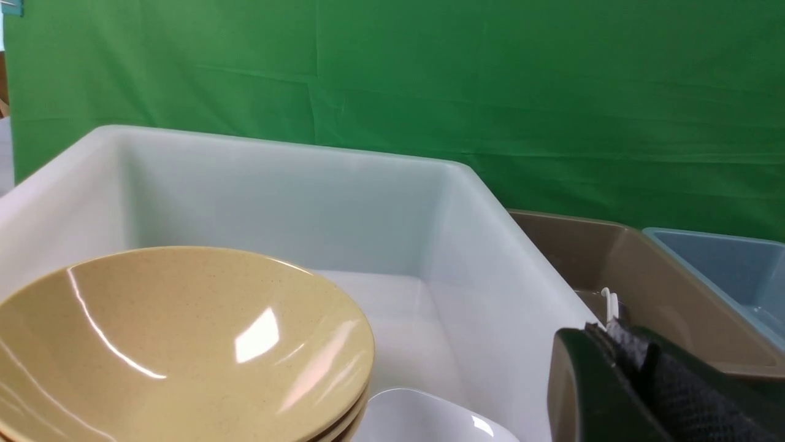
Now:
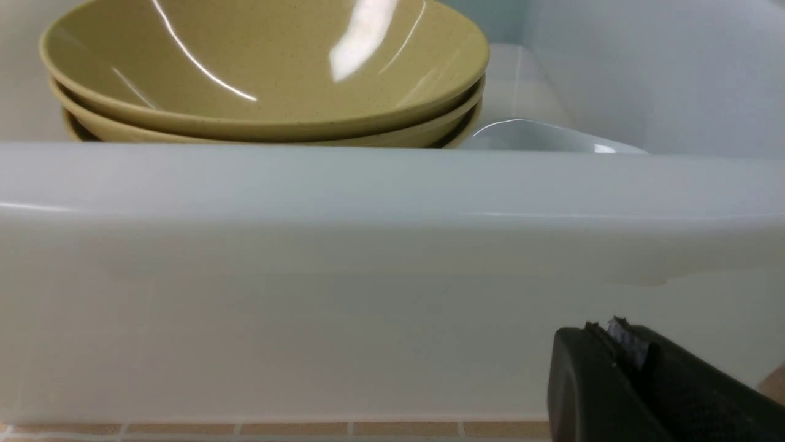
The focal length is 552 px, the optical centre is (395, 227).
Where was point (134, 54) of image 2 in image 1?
[49, 349]
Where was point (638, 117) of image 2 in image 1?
[507, 391]
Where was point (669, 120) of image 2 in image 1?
[529, 406]
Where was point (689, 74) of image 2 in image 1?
[541, 372]
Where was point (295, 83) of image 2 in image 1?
[203, 355]
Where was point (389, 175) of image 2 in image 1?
out of view
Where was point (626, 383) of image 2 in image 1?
on the gripper
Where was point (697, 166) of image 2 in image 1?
out of view
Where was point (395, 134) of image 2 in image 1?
out of view
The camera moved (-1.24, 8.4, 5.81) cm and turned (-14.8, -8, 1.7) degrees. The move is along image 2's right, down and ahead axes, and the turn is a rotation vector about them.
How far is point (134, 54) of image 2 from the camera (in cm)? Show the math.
In image 1: (49, 349)
Lens distortion: small
Without the rotation = (49, 349) rotated by (14.8, 8, -1.7) degrees = (156, 209)
Shift in y = 209 − 54 = 155 px
Pixels from centre = 209 − 227 = -18 px
Depth = (focal length × move down − pixels from centre × move ahead) / shift = (552 × 8.4 − (-18) × 5.81) / 155 = (4636.8 − (-104.58)) / 155 = 4741.38 / 155 = 30.6 cm
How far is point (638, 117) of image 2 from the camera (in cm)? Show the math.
In image 1: (507, 391)
Lens distortion: small
Without the rotation = (507, 391) rotated by (14.8, 8, -1.7) degrees = (587, 243)
Shift in y = 243 − 117 = 126 px
Pixels from centre = 243 − 227 = 16 px
Depth = (focal length × move down − pixels from centre × move ahead) / shift = (552 × 8.4 − 16 × 5.81) / 126 = (4636.8 − 92.96) / 126 = 4543.84 / 126 = 36.1 cm
